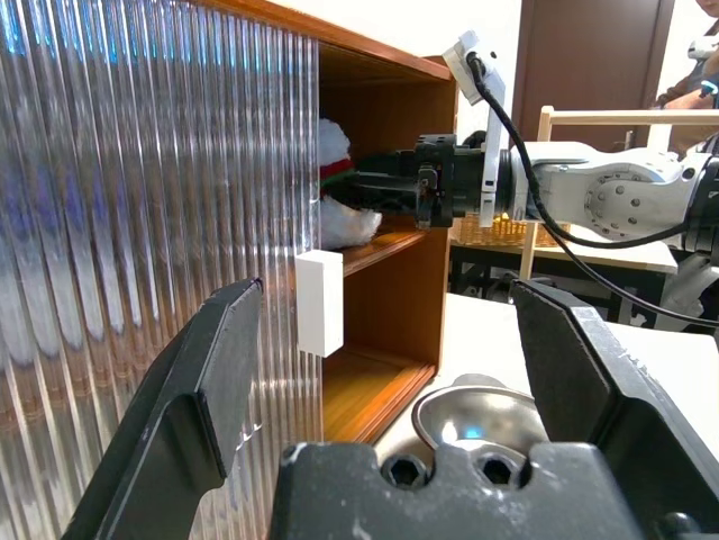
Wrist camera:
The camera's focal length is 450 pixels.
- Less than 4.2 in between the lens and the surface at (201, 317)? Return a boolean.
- True
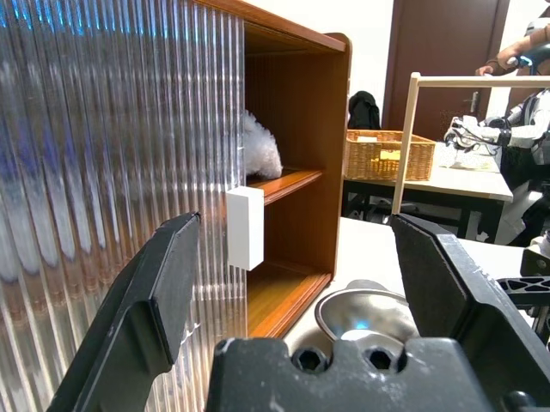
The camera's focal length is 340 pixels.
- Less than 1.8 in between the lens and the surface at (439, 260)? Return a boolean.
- False
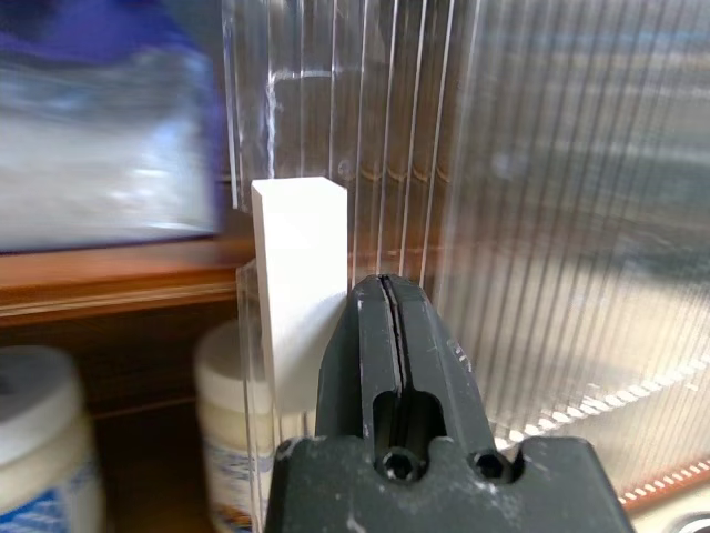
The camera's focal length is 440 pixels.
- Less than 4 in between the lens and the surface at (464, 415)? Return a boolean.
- True
